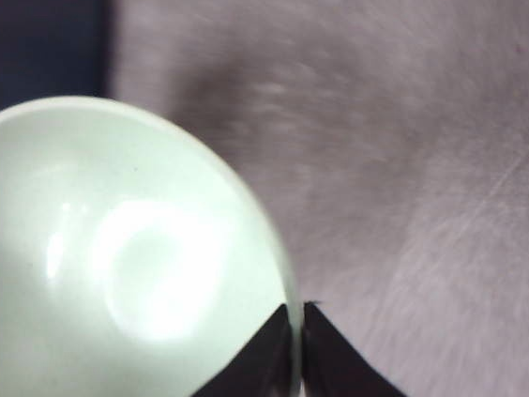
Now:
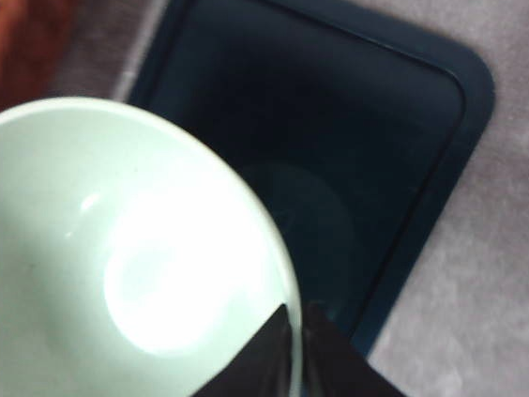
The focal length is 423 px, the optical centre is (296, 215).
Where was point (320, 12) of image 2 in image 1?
out of view
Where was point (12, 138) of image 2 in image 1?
moved
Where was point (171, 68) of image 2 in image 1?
out of view
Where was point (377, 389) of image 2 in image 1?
on the gripper
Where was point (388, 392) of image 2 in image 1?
on the gripper
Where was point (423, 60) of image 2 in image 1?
out of view
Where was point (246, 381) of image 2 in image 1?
on the gripper
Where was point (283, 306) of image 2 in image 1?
on the gripper
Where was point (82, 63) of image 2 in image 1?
out of view
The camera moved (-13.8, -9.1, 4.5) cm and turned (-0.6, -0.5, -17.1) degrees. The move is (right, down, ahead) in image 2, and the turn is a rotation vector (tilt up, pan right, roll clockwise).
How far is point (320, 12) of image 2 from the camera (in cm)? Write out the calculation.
Match in image 1: out of view, so can't triangulate
Estimated depth ~ 19.2 cm
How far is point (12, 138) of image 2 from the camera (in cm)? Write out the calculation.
Match in image 1: it moved, so can't triangulate
Estimated depth ~ 12.2 cm
